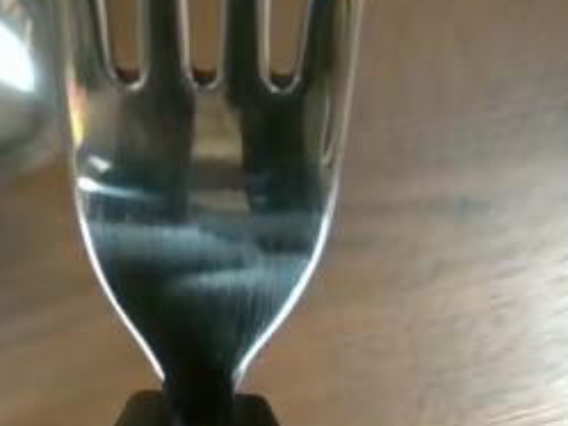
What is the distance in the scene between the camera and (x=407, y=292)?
9.07 inches

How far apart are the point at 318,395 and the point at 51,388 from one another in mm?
85

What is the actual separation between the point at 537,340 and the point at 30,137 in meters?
0.164

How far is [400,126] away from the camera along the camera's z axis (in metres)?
0.211

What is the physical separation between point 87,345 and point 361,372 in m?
0.086

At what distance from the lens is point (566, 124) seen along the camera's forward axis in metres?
0.215

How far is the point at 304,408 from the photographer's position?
0.798 ft

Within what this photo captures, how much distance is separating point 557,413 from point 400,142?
0.104 meters

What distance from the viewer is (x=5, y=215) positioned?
0.213 metres

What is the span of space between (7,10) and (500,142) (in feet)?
0.464

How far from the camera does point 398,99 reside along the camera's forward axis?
0.684 feet

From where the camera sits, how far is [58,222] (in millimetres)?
214

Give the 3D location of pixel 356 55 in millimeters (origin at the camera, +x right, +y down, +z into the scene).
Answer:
(19, -43, 203)

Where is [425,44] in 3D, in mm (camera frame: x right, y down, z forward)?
(38, -46, 204)

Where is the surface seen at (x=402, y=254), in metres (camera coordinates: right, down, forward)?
(0.034, 0.012, 0.226)

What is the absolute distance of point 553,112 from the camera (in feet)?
0.699

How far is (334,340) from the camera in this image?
23.5 centimetres

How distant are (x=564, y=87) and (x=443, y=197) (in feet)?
0.144
